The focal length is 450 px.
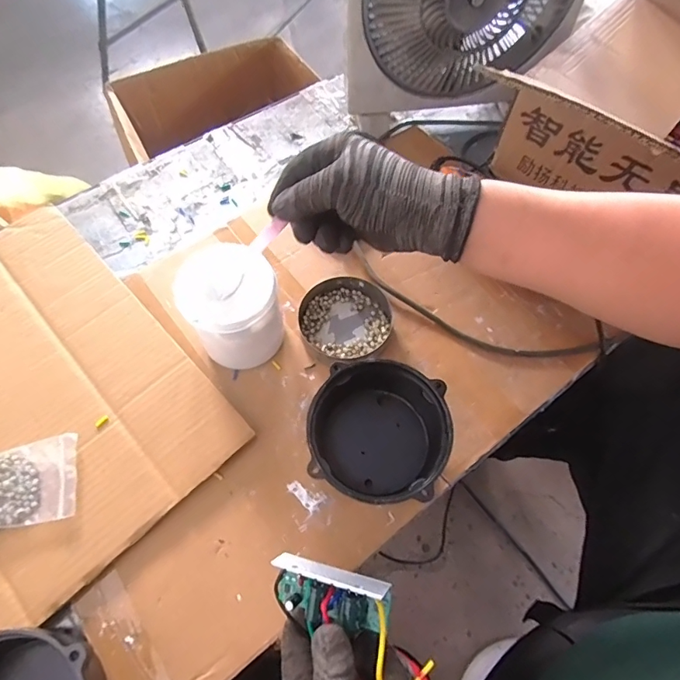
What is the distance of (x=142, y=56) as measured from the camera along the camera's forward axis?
5.583 ft

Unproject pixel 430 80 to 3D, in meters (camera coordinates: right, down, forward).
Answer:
(0.131, -0.377, 0.659)

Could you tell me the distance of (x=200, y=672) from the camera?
1.256ft

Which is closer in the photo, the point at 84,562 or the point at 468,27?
the point at 84,562

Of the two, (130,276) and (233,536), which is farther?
(130,276)

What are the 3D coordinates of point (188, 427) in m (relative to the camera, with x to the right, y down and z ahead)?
(-0.155, 0.089, 0.464)

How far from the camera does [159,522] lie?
42.9cm

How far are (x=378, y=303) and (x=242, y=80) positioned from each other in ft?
2.627

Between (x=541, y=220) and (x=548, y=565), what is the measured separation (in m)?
0.847

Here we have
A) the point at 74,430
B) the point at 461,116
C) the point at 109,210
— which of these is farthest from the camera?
the point at 461,116

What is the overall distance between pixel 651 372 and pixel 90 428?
0.642 metres

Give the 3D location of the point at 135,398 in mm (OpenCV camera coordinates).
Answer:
(-216, 62, 480)

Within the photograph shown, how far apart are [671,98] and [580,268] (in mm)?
461

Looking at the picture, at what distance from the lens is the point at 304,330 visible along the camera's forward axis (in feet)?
1.729

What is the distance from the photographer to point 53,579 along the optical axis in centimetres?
40.2

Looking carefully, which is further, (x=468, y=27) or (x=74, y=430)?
(x=468, y=27)

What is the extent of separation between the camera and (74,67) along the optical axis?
176.8cm

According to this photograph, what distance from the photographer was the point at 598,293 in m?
0.321

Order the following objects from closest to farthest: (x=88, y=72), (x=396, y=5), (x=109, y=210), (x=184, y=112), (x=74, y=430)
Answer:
(x=74, y=430) → (x=396, y=5) → (x=109, y=210) → (x=184, y=112) → (x=88, y=72)

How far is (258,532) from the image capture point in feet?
1.407

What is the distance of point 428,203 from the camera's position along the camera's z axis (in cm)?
32.7

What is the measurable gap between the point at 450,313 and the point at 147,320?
35.7cm

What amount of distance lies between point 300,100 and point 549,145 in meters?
0.390
